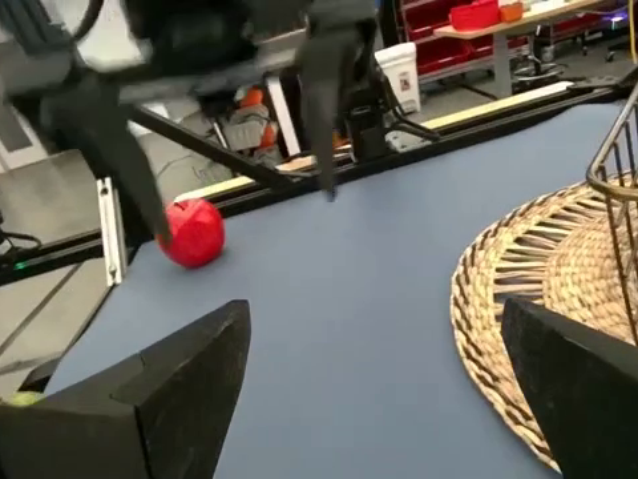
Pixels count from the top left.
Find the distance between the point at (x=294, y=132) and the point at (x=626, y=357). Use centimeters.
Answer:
Approximately 230 centimeters
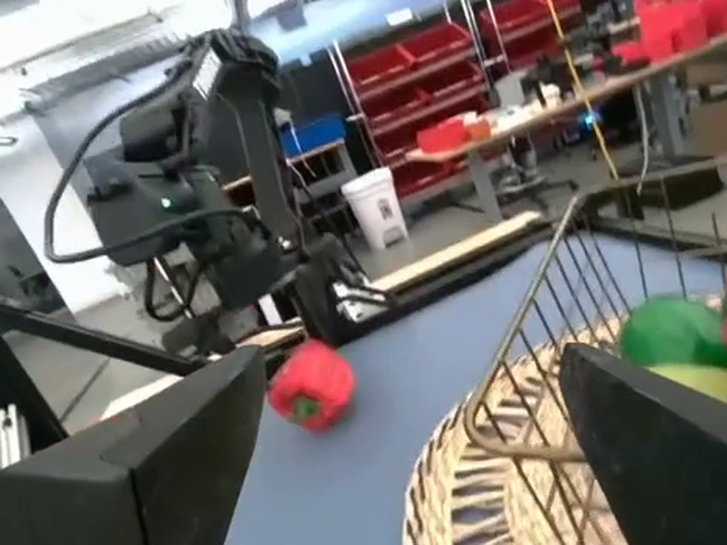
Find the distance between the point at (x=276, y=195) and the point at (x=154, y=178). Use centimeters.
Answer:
Approximately 21 centimeters
